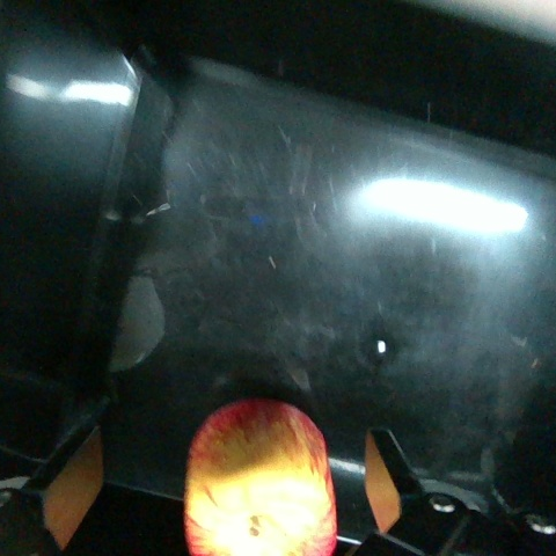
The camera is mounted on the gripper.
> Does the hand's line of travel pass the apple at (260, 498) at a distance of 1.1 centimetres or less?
No
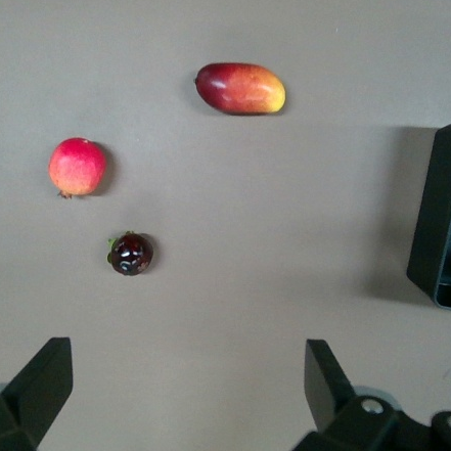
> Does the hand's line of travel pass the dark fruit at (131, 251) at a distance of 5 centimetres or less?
No
